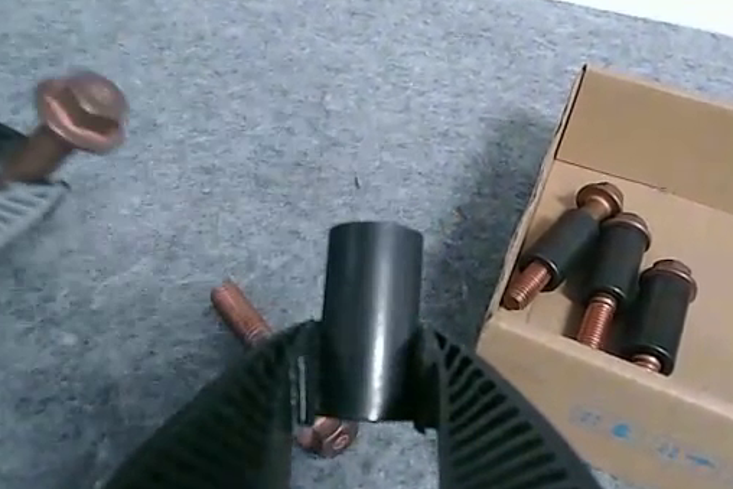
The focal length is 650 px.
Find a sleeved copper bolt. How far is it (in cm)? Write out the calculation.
Location: (559, 250)
Edges: (544, 232), (578, 262)
Apparent size = sqrt((578 - 544)^2 + (262 - 232)^2) = 45 px
Real size ≈ 1.7 cm
Distance = focal length * real size / apparent size = 650 * 1.7 / 45 = 24.6 cm
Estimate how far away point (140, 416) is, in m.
0.20
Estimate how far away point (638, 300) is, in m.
0.24
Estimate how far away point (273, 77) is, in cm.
33.5
